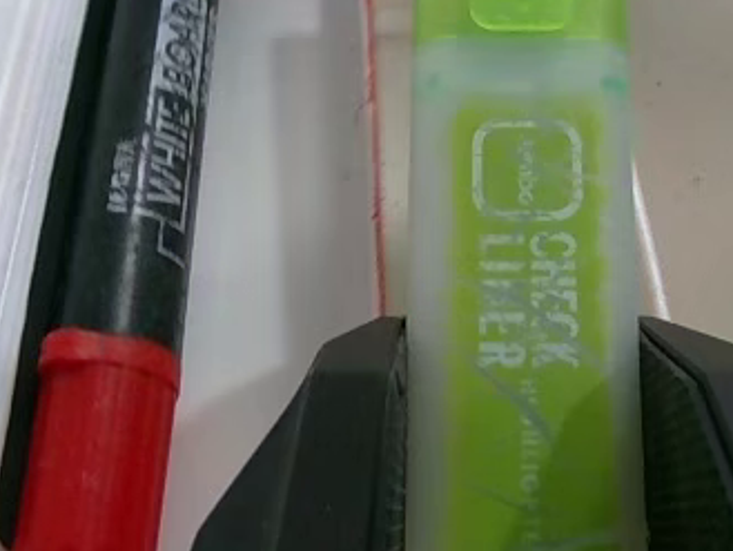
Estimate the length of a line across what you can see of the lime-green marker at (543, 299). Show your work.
Actual span ≈ 2.3 cm
Edge pixels: (407, 308), (640, 293)
Span in the image = sqrt((640 - 407)^2 + (308 - 293)^2) = 233 px
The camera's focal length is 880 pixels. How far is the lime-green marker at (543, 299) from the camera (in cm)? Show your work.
Depth = focal length * actual span / span in the image = 880 * 2.3 / 233 = 8.7 cm
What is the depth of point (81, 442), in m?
0.108
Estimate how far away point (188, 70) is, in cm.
13.9
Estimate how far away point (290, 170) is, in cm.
14.5
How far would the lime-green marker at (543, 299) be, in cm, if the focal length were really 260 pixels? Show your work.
Depth = focal length * actual span / span in the image = 260 * 2.3 / 233 = 2.6 cm
